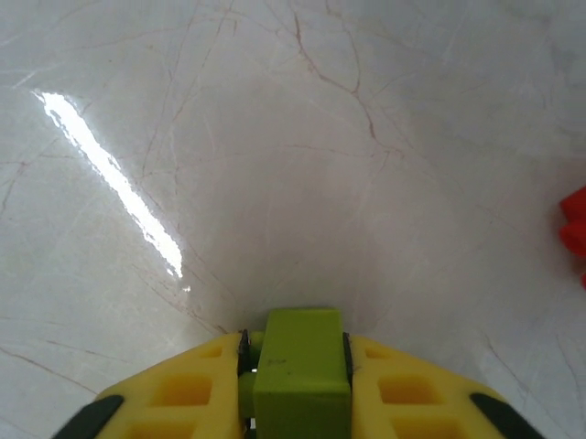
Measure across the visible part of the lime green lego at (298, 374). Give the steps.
Actual size ~ 1.8 cm
Endpoints: (256, 374), (345, 374)
Apparent size = 345 - 256 = 89 px
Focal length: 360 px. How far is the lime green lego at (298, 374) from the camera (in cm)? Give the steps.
Distance from the camera = focal length * actual size / apparent size = 360 * 1.8 / 89 = 7.3 cm
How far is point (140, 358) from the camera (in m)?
0.10
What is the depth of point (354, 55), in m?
0.08
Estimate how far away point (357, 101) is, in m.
0.09
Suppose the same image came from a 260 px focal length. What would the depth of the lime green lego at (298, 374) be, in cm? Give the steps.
Distance from the camera = focal length * actual size / apparent size = 260 * 1.8 / 89 = 5.3 cm
